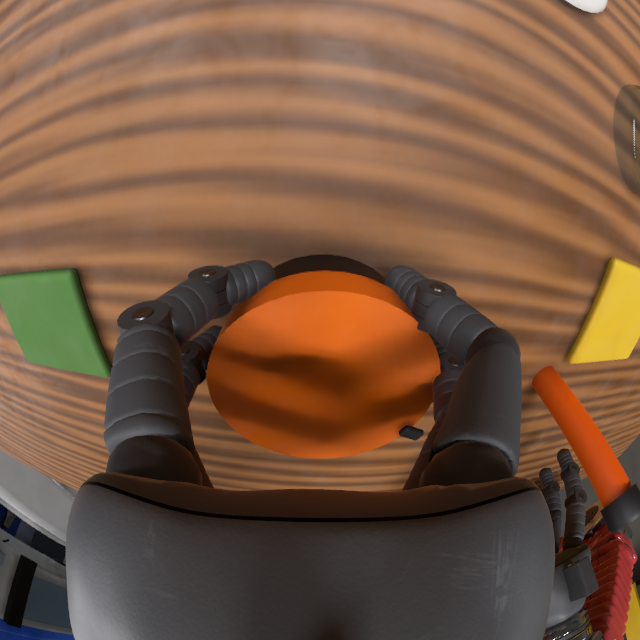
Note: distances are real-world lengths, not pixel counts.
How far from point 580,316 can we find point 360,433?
0.661 feet

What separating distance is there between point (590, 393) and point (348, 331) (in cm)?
33.8

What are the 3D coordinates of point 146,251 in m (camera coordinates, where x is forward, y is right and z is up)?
(0.138, -0.097, 0.038)

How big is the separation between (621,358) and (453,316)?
297mm

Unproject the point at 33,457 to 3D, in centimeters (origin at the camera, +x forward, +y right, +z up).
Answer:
(32.5, -57.6, -27.6)

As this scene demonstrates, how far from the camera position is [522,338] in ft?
0.578

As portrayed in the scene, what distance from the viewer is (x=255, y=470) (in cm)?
25.7

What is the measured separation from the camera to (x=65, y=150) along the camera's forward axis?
10.0cm

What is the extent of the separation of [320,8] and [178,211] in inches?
4.87

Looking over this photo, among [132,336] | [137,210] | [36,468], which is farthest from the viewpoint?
[36,468]

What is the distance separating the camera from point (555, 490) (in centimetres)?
19.5

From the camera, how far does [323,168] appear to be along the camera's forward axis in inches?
4.75

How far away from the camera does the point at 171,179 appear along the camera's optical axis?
4.68 inches

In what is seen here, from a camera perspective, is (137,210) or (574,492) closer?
(137,210)

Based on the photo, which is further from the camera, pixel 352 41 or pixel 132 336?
pixel 352 41

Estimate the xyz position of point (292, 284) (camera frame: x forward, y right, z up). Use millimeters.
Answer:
(107, -10, 13)

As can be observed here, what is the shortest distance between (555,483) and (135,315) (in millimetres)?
378

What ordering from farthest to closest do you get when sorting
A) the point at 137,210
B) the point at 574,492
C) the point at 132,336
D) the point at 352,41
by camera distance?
the point at 574,492
the point at 137,210
the point at 352,41
the point at 132,336

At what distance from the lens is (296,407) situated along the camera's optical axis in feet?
0.429

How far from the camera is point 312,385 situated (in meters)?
0.123

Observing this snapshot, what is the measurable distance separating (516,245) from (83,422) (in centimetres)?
41.9

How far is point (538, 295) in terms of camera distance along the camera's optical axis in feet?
0.515

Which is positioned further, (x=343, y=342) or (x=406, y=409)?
(x=406, y=409)
